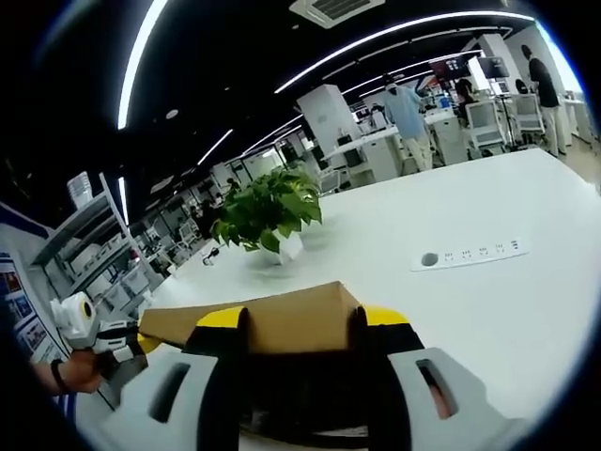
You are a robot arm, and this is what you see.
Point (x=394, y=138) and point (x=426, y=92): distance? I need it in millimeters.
3352mm
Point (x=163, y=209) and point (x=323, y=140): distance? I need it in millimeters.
5255mm
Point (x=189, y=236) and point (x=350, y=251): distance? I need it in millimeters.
5309mm
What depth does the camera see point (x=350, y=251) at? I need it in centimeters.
54.4cm
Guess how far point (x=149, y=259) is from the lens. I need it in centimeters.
409.3cm
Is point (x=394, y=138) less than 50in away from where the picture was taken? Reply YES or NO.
NO
